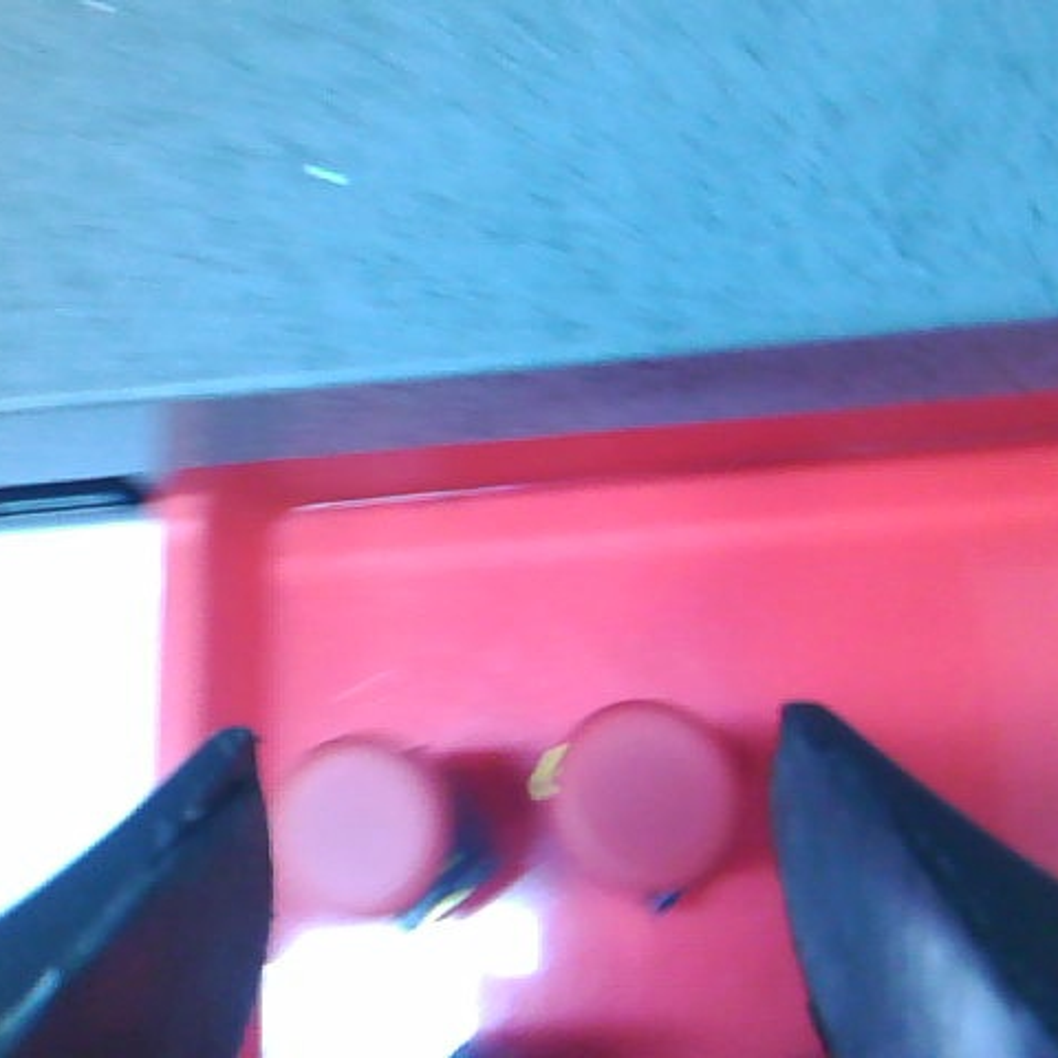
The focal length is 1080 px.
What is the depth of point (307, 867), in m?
0.22
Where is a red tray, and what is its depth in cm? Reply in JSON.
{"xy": [986, 574], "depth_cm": 29.3}
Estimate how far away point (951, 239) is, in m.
0.23
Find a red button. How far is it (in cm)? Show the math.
Pixel: (649, 776)
Edge pixels: (560, 768), (737, 827)
Size in the image = √((737 − 560)² + (827 − 768)²) = 187 px
Physical size ≈ 3.6 cm
Distance from the camera = focal length × physical size / size in the image = 1080 × 3.6 / 187 = 20.8 cm
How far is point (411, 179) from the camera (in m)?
0.25
